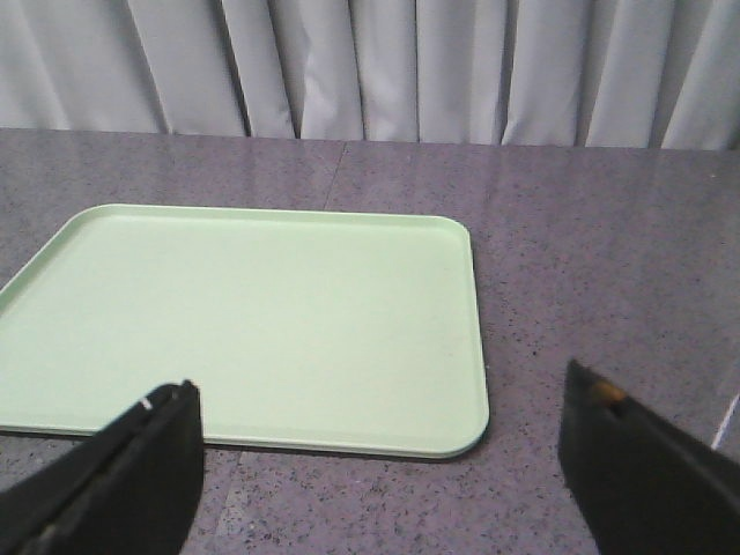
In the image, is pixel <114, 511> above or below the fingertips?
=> below
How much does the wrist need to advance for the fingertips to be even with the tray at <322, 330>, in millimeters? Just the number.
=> 283
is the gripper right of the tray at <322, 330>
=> yes
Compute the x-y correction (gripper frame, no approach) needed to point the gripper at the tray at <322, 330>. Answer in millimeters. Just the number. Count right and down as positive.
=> [-38, 125]
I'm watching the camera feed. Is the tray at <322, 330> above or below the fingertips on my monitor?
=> above
